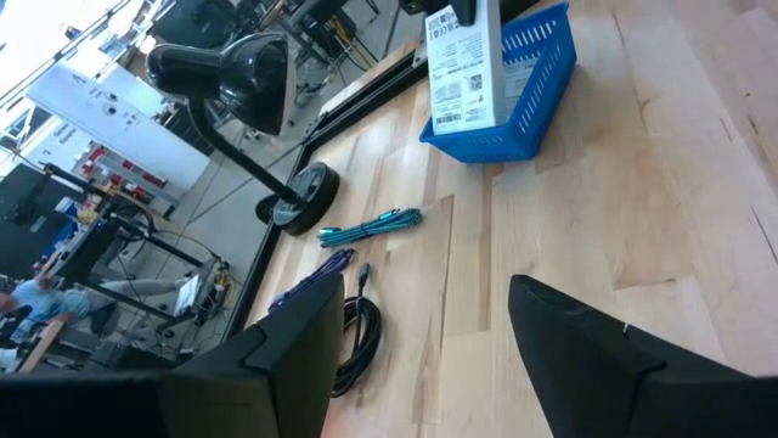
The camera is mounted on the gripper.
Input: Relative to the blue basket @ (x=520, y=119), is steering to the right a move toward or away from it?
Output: toward
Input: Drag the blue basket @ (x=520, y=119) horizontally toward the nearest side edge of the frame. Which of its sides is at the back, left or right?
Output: left
